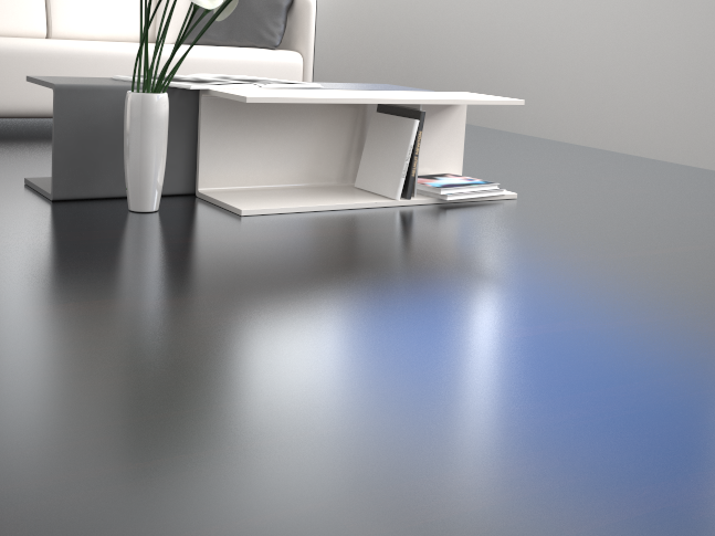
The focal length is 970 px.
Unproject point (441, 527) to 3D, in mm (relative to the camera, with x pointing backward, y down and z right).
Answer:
(-1051, 267, 88)

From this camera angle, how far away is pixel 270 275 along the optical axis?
2.00 metres

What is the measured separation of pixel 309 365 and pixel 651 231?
4.90 feet

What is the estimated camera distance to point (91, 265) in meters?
1.99

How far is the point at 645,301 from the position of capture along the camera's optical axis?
77.4 inches

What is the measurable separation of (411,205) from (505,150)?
1.60 meters

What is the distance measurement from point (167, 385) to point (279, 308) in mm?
412

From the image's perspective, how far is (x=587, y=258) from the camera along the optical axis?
2.32 m

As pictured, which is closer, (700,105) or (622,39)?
(700,105)

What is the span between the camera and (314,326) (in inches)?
66.4

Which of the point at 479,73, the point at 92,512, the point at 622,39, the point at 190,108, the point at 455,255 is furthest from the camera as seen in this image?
the point at 479,73

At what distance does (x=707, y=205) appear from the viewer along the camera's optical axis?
3.18 m

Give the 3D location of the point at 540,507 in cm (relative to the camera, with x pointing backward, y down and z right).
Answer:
(-110, 26, 20)

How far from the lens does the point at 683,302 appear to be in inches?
77.7

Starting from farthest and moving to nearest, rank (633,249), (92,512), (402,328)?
1. (633,249)
2. (402,328)
3. (92,512)

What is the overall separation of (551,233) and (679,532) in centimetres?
156

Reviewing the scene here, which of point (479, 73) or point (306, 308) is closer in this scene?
point (306, 308)

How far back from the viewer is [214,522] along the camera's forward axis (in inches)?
40.8

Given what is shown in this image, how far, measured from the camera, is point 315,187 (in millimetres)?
2977

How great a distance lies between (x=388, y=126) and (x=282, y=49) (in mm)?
2056

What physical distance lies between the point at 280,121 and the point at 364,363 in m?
1.49

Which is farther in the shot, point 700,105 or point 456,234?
point 700,105

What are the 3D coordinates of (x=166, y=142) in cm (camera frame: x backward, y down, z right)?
(-252, -33, -50)
